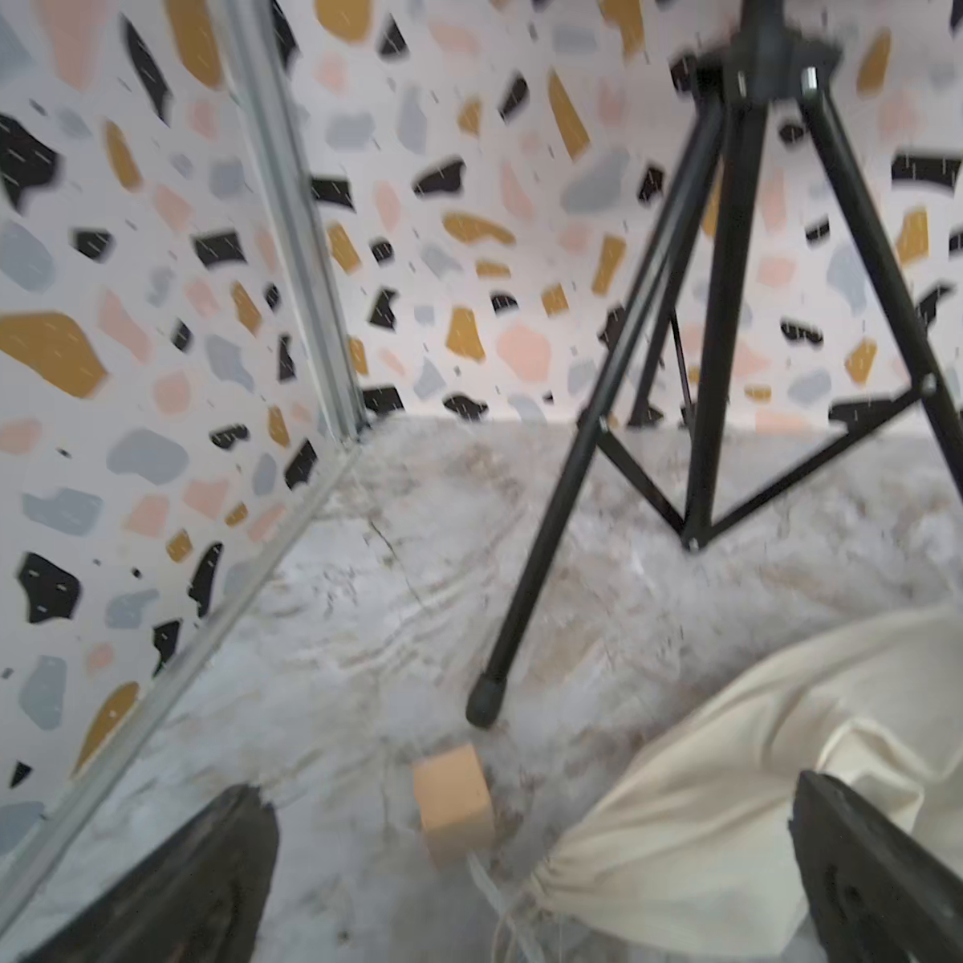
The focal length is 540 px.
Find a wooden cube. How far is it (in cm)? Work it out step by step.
Position in the image: (448, 777)
Opposite edges: (420, 813), (488, 794)
Apparent size = √((488 - 420)² + (813 - 794)²) = 71 px
Physical size ≈ 2.8 cm
Distance from the camera = focal length · physical size / apparent size = 540 · 2.8 / 71 = 21.3 cm
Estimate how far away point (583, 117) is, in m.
0.422
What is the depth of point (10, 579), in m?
0.289
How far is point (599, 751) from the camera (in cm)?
26.5
